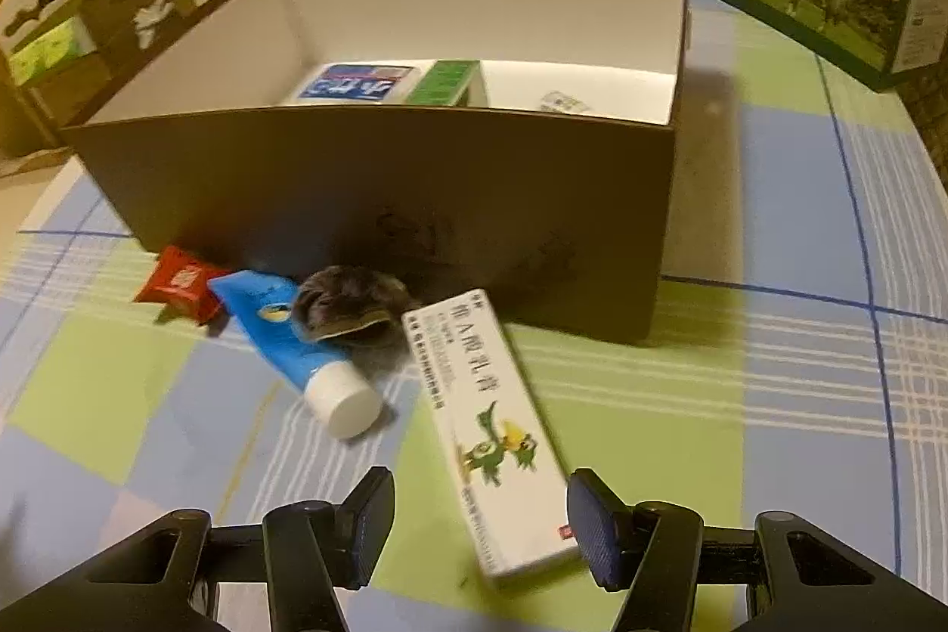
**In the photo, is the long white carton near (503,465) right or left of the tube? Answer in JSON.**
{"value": "right"}

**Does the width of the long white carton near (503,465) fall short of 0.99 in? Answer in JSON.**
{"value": false}

